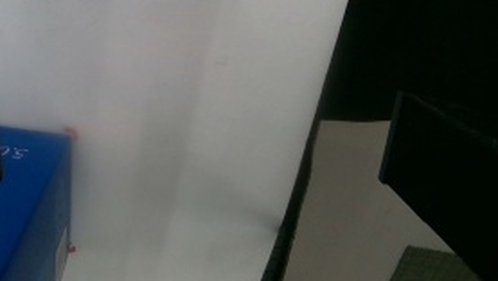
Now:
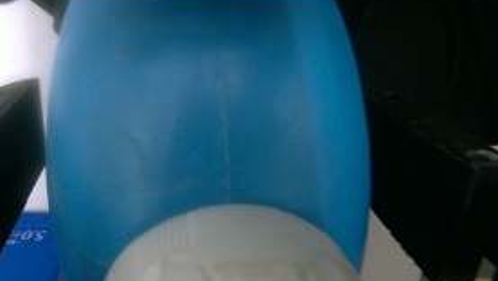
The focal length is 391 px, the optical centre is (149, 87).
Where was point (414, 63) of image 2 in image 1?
[488, 22]
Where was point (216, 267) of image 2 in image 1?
out of view
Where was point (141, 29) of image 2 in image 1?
out of view
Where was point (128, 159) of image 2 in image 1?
out of view
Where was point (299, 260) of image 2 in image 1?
out of view
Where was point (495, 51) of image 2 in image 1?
out of view
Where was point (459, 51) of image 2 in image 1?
out of view
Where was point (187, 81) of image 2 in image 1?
out of view
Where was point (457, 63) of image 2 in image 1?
out of view
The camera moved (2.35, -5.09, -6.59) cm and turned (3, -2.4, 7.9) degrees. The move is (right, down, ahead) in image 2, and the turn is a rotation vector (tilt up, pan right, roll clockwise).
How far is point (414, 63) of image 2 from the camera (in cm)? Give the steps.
Same point in image 1: (488, 22)
Lens distortion: small
With the camera's turn undone = (488, 22) rotated by (-3, 2.4, -7.9) degrees = (503, -7)
Parallax in x = 503 - 414 = 89 px
Pixels from centre = 503 - 149 = 354 px
Depth = (focal length * move right - pixels from centre * move ahead) / parallax = (391 * 2.35 - 354 * (-6.59)) / 89 = (918.85 - (-2332.86)) / 89 = 3251.71 / 89 = 36.5 cm
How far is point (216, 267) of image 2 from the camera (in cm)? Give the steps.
Same point in image 1: out of view, so can't triangulate
Depth by eye: about 5.0 cm
